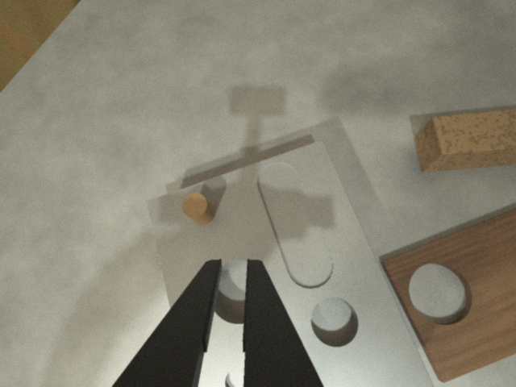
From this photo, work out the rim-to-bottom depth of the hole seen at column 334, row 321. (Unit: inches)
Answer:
around 0.6 inches
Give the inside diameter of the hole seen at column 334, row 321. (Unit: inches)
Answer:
around 1.3 inches
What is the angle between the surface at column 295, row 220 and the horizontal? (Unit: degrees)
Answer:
around 0°
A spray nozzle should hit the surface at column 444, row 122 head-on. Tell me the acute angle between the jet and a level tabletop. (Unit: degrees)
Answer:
around 90°
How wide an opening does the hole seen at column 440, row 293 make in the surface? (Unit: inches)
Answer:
around 2.0 inches
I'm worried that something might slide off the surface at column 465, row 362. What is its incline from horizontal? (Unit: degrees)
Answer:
around 0°
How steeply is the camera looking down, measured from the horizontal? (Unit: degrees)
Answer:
around 72°
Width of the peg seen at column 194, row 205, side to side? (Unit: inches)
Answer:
around 0.8 inches
